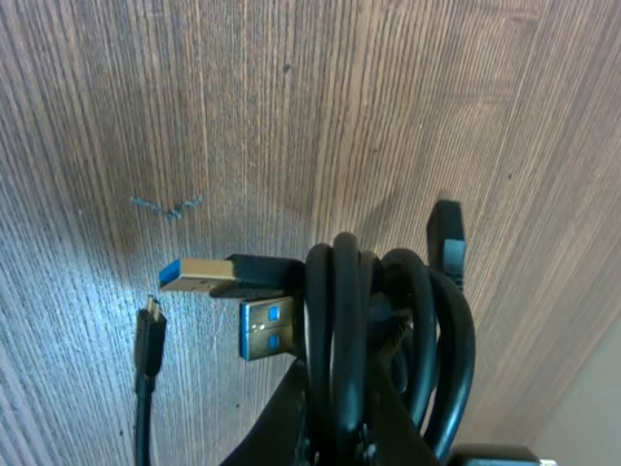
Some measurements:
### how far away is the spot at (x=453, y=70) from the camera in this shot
178 millimeters

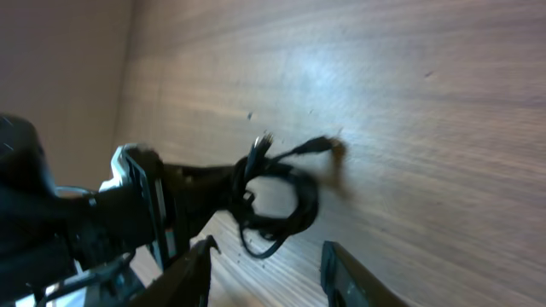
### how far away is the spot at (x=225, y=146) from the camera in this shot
445 millimeters

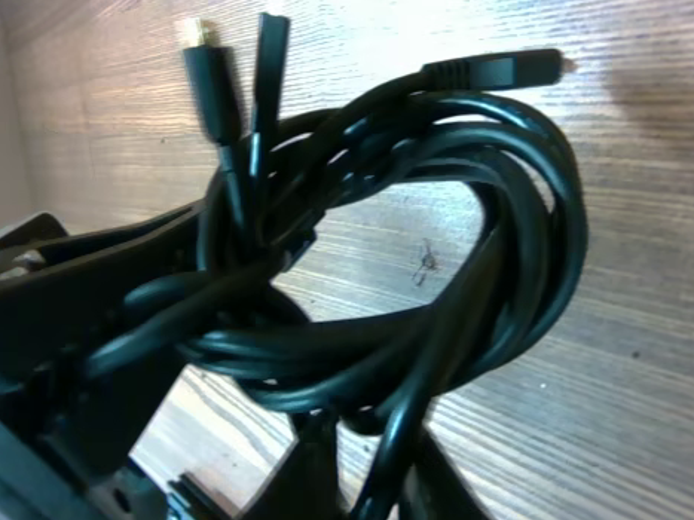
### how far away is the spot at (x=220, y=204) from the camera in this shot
118 millimeters

